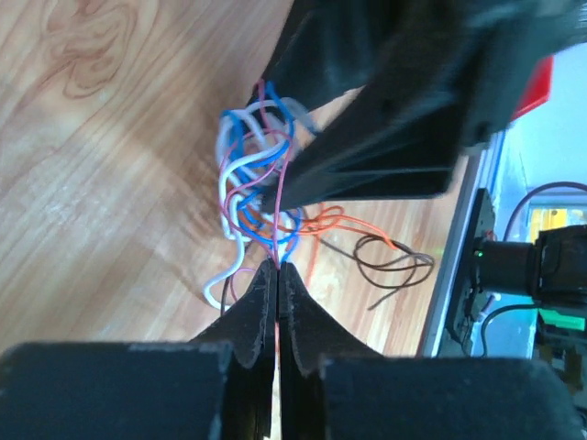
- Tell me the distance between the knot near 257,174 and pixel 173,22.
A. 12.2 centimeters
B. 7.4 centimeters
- B.
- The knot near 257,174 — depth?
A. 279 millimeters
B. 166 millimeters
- B.
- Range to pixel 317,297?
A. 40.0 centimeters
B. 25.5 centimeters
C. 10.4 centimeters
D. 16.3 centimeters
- B.
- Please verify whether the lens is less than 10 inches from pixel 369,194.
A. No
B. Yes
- B.
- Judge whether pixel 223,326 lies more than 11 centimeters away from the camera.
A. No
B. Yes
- A.
